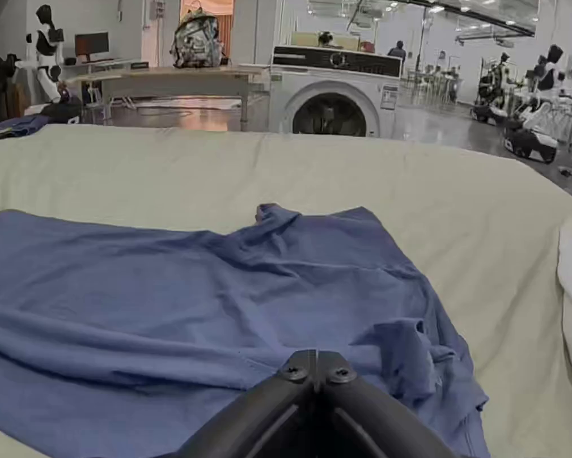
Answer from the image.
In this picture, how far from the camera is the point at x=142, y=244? Its depth is about 39.8 centimeters.
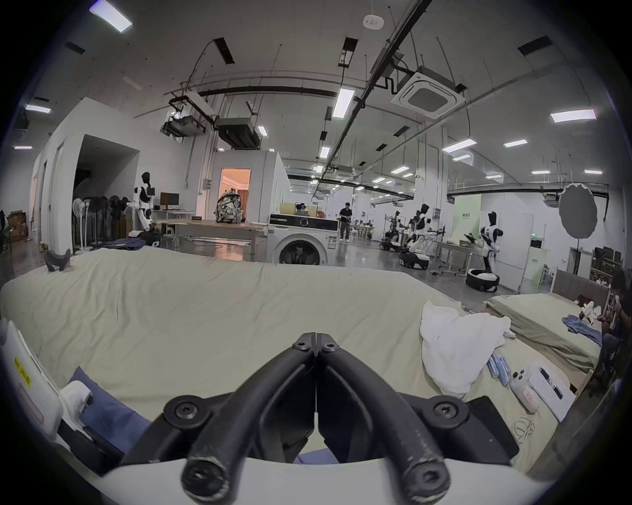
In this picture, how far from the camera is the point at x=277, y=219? Its depth is about 149.9 centimeters.
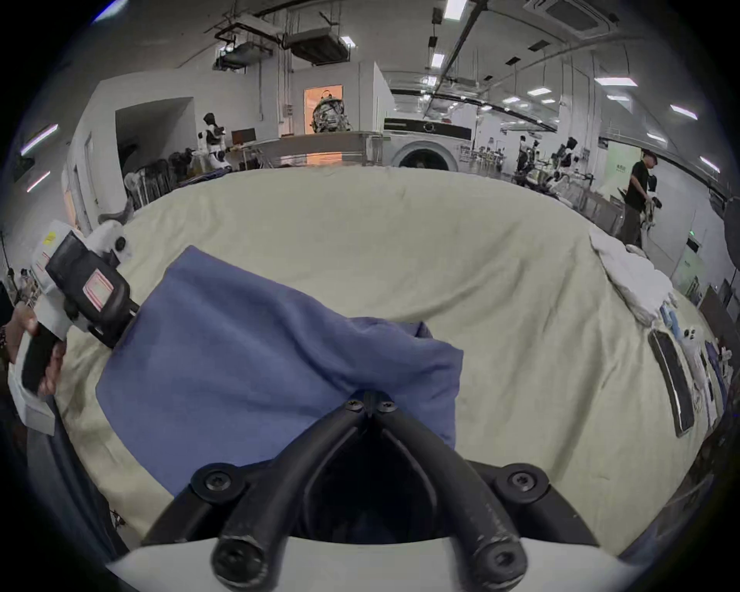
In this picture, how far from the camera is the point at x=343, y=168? Its depth is about 72.2 centimeters.
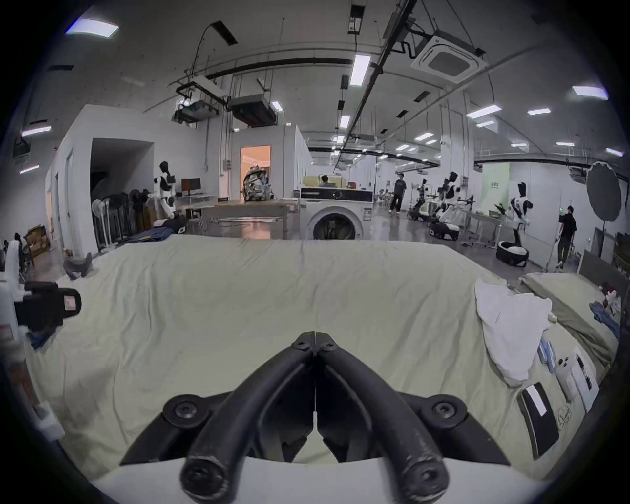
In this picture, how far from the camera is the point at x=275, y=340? Its depth is about 32.3 centimeters.
